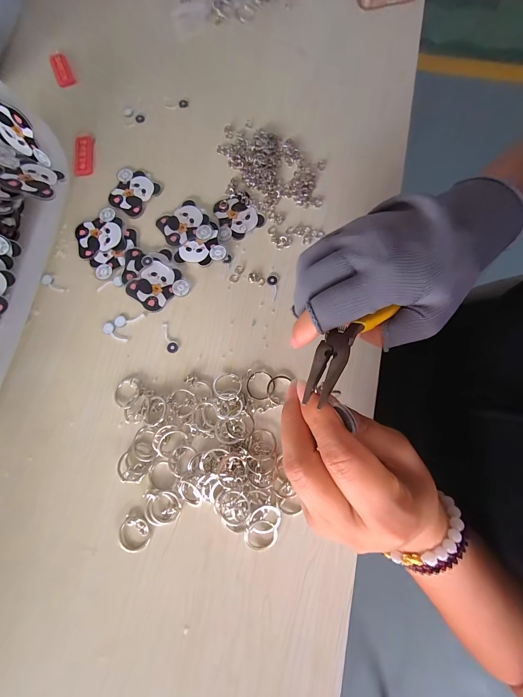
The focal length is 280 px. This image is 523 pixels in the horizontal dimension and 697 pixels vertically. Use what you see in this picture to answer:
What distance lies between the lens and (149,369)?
24.6 centimetres

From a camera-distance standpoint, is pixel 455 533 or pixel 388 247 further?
pixel 455 533

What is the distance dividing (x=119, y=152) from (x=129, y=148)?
0.039ft

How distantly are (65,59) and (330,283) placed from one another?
425 mm

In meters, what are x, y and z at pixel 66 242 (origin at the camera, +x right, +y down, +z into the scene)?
(-0.192, -0.104, 0.273)

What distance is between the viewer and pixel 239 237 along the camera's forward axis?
270 millimetres

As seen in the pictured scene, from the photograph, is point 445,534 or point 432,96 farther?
point 432,96

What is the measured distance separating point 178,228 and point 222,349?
12.9cm

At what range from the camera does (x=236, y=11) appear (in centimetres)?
33.0

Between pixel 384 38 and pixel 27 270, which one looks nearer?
pixel 27 270

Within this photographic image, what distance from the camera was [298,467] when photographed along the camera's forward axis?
132mm

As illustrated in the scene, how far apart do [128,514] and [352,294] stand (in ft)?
0.774

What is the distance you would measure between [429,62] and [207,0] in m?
1.473

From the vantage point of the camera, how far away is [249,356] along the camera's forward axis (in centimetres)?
24.6

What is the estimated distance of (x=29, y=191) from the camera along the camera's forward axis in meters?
0.248

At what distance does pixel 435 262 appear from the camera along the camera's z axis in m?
0.148

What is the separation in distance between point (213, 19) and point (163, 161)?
19.8cm

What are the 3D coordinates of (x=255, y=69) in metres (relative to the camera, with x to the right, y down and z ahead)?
(-0.007, -0.327, 0.325)

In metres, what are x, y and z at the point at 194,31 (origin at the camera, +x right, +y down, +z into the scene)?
(-0.079, -0.372, 0.325)

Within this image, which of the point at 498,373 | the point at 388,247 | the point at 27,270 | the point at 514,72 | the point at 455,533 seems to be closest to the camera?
the point at 388,247

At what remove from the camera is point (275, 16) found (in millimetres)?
323

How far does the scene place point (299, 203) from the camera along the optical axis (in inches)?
10.75

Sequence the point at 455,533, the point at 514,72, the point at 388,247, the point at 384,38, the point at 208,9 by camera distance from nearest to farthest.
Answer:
1. the point at 388,247
2. the point at 455,533
3. the point at 208,9
4. the point at 384,38
5. the point at 514,72
